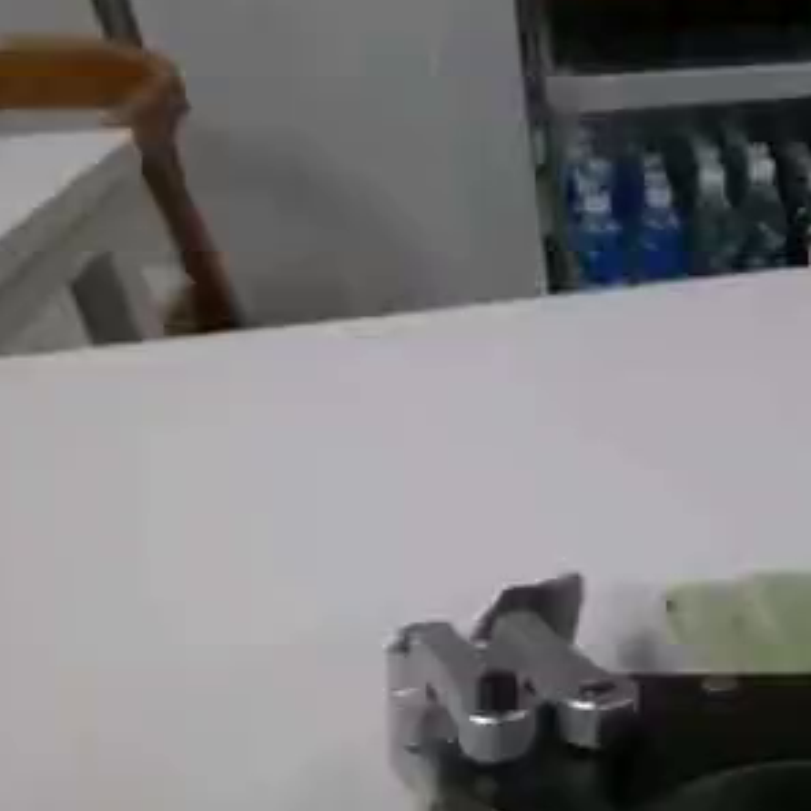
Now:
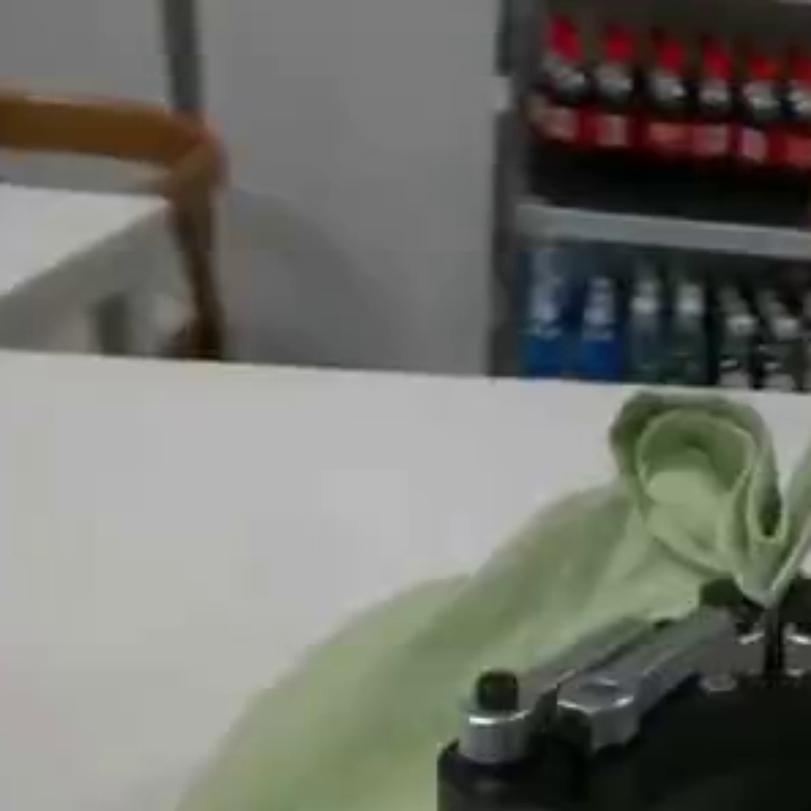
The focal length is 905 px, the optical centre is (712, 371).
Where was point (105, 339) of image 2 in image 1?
[89, 324]
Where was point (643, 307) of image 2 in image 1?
[710, 179]
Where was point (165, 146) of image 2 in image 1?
[105, 82]
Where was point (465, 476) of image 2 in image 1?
[723, 436]
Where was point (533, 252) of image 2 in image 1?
[572, 134]
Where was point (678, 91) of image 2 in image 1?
out of view
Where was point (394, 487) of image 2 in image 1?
[627, 475]
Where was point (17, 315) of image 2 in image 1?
out of view
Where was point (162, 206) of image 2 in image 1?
[130, 135]
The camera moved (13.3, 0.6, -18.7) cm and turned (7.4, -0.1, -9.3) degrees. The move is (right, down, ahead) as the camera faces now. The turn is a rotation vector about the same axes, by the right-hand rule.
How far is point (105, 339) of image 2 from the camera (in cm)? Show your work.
Match in image 1: (89, 324)
Lens distortion: small
Without the rotation = (89, 324) rotated by (-7.4, 0.1, 9.3) degrees = (101, 341)
Parallax in x = 101 - 105 = -4 px, too small to triangulate
Depth by eye: about 90.2 cm
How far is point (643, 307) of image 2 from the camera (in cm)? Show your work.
Match in image 1: (710, 179)
Lens distortion: small
Without the rotation = (710, 179) rotated by (-7.4, 0.1, 9.3) degrees = (733, 300)
Parallax in x = 733 - 643 = 90 px
Pixels from centre = 733 - 712 = 21 px
Depth = (focal length * move right - pixels from centre * move ahead) / parallax = (905 * 13.3 - 21 * (-18.7)) / 90 = (12036.5 - (-392.7)) / 90 = 12429.2 / 90 = 138.1 cm
